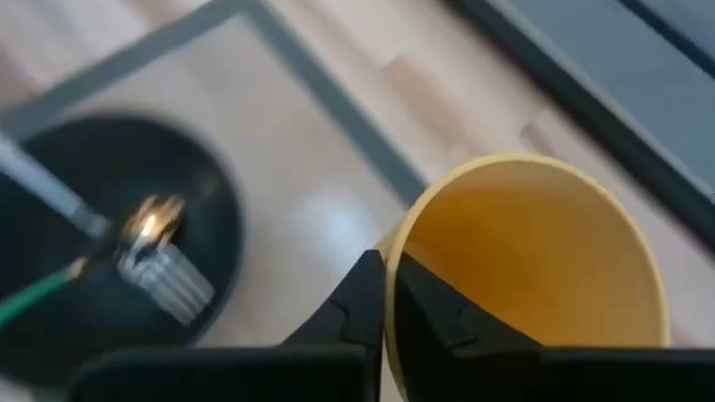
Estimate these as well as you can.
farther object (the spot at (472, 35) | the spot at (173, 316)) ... spot at (472, 35)
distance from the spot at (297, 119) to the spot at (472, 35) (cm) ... 18.0
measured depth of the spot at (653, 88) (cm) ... 130.9
